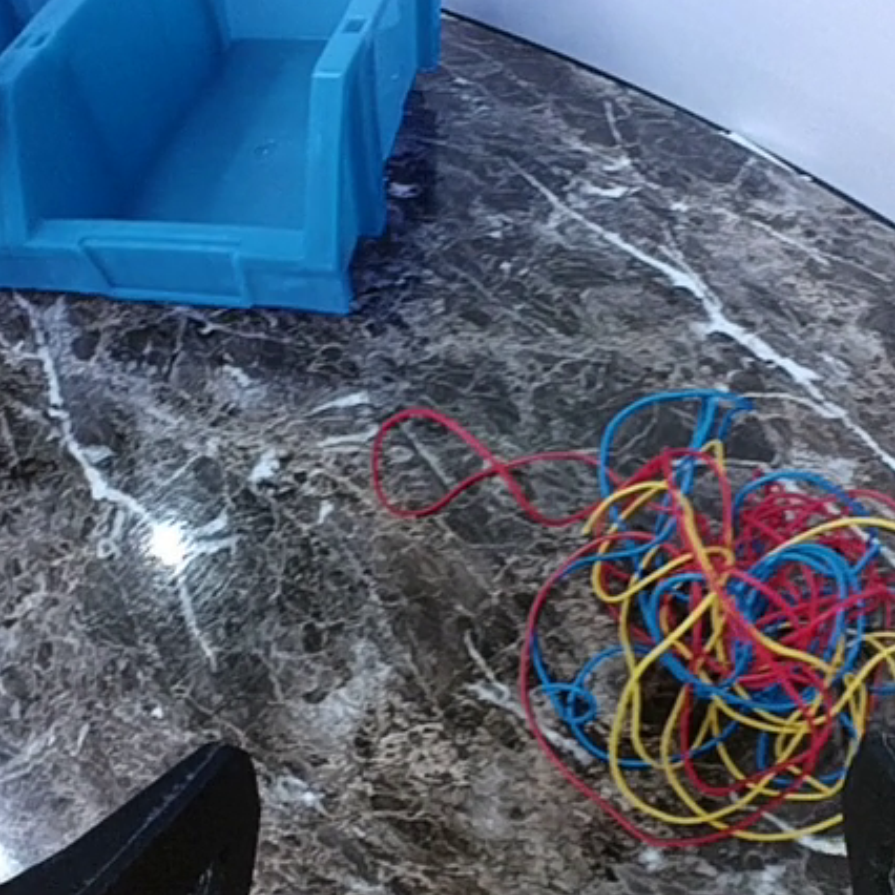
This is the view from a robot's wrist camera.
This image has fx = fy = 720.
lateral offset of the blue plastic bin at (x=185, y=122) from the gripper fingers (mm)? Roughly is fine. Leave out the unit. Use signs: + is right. -201
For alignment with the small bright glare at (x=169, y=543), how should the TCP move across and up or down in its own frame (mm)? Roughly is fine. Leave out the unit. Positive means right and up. [-141, -55]
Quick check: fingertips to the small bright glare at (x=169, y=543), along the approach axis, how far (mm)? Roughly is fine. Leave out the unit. 136
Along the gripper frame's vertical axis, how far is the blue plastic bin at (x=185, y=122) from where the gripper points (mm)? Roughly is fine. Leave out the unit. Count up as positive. 93
